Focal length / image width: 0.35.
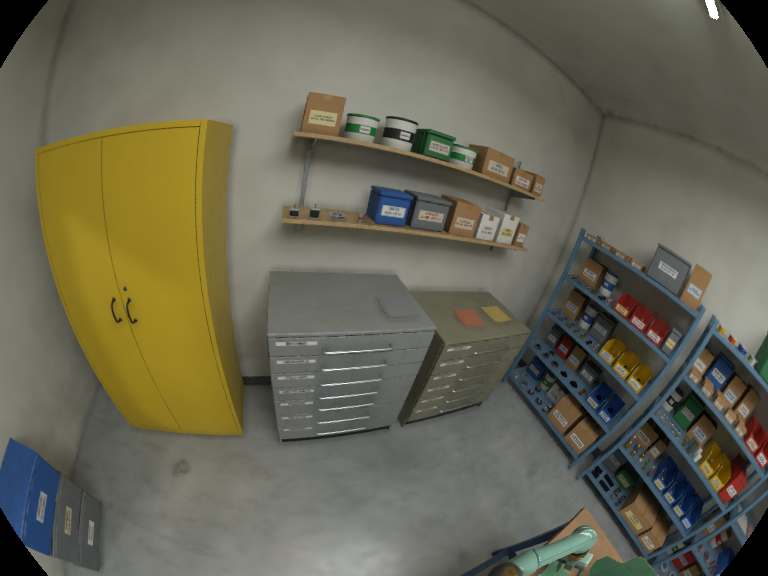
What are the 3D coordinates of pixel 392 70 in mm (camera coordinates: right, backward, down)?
(44, -1063, -1130)

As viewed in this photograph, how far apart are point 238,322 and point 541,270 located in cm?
264.3

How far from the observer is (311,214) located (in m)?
1.132

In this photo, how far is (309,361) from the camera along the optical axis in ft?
3.716

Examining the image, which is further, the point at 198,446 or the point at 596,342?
the point at 596,342

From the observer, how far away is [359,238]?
153.2 cm

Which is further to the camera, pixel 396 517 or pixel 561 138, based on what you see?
pixel 561 138

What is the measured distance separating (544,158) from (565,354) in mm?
1738

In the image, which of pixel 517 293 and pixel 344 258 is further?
pixel 517 293

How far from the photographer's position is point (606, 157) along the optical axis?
5.477 ft

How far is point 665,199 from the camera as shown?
47.16 inches

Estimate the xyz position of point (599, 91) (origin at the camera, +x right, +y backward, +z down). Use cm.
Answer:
(173.5, -121.3, -158.2)

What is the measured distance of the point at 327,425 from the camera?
4.796ft

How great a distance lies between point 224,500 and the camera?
1006 millimetres

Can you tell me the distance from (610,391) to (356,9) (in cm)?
319.2

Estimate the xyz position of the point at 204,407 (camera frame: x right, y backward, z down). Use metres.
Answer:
(-1.048, -1.201, 0.697)

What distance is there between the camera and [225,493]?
1.048 meters

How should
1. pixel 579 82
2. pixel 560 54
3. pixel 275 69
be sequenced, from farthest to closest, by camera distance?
pixel 579 82 > pixel 560 54 > pixel 275 69

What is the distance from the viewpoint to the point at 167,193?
0.663m

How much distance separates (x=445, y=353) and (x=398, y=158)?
1.118 m

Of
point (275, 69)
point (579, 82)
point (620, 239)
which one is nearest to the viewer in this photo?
point (275, 69)

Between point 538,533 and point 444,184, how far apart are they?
2.499 metres

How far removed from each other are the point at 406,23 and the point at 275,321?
5.449 feet
